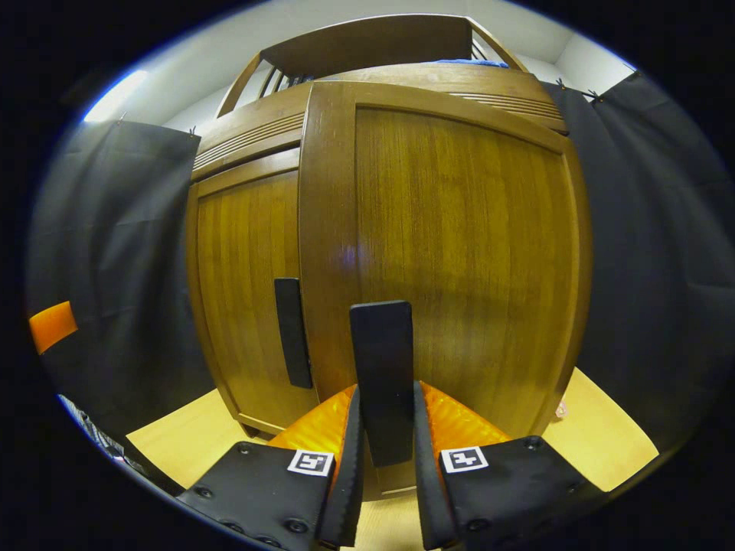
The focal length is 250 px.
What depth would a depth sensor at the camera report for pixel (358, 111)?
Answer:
As far as I can tell, pixel (358, 111) is 14.0 cm from the camera.
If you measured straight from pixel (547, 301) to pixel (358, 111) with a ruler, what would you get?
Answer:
The distance of pixel (547, 301) from pixel (358, 111) is about 24.3 cm.
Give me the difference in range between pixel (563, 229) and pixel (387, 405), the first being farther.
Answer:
Pixel (563, 229) is farther from the camera than pixel (387, 405) by 6.6 cm.
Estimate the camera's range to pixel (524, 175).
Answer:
The z-distance from the camera to pixel (524, 175) is 16.3 cm.
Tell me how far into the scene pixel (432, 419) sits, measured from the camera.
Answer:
As far as I can tell, pixel (432, 419) is 8.8 cm from the camera.
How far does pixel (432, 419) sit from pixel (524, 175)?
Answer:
Taking depth into account, pixel (524, 175) and pixel (432, 419) are 21.5 cm apart.
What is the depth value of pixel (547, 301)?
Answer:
Pixel (547, 301) is at a depth of 18.5 cm.
